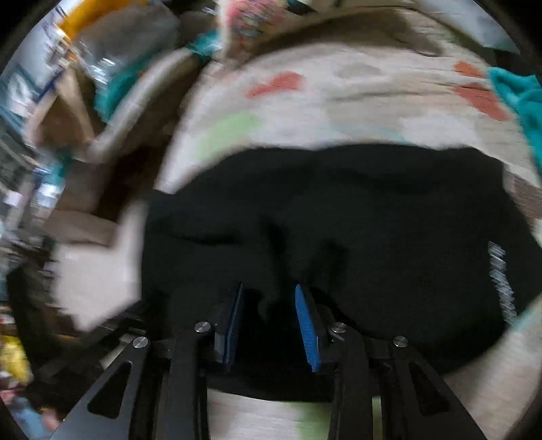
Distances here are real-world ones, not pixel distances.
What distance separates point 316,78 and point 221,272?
0.934ft

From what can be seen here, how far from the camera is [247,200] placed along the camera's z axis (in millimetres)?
152

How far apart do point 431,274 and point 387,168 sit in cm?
8.1

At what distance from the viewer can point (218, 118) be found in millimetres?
271

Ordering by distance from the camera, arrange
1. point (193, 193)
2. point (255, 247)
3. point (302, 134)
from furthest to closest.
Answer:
point (302, 134), point (193, 193), point (255, 247)

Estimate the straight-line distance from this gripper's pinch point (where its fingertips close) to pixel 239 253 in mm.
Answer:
35

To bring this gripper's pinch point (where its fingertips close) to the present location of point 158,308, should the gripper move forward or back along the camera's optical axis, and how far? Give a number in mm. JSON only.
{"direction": "forward", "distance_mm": 21}

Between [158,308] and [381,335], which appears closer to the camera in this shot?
[381,335]

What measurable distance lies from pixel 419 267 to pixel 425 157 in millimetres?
83

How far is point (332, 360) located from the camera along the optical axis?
2.43 inches

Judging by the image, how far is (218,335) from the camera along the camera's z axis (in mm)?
74

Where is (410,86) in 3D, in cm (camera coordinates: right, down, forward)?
(18.3, -18.8, 17.0)

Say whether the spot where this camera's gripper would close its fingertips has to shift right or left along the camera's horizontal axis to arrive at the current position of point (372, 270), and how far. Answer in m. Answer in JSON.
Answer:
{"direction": "right", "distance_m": 0.066}

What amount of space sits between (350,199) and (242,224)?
78mm

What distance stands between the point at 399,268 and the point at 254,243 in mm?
101

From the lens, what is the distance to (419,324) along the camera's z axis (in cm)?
9.8

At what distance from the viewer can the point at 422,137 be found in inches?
5.90

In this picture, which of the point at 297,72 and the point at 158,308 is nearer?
the point at 158,308

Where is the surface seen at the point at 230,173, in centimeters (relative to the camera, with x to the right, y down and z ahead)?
(-3.0, -4.7, 15.9)

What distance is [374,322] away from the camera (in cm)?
11.0

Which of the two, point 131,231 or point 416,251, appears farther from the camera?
point 131,231

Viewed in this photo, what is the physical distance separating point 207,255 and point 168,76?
0.468 meters

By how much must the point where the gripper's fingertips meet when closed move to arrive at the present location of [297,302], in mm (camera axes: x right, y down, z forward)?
(15, 1, -22)

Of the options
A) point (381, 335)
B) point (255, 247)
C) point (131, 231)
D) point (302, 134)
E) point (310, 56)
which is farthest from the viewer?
point (131, 231)

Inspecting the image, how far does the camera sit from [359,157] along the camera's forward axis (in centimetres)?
13.3

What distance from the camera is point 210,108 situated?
298 millimetres

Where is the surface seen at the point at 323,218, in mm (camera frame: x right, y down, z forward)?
(38, -10, 140)
